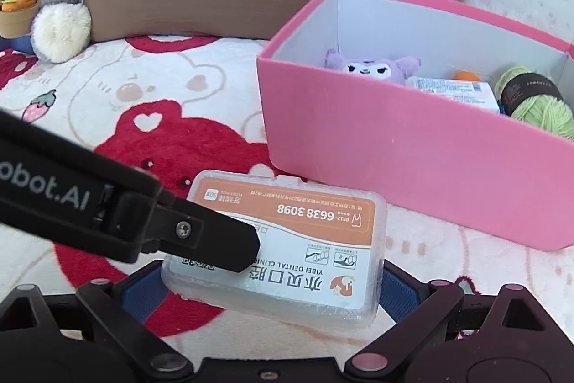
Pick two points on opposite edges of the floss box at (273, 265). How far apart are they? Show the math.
Actual span ≈ 5.6 cm
Opposite edges: (264, 315), (291, 176)
Span in pixels = sqrt((291 - 264)^2 + (315 - 176)^2) = 142 px
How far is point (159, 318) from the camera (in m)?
0.217
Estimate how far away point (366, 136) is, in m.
0.221
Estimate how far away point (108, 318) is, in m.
0.069
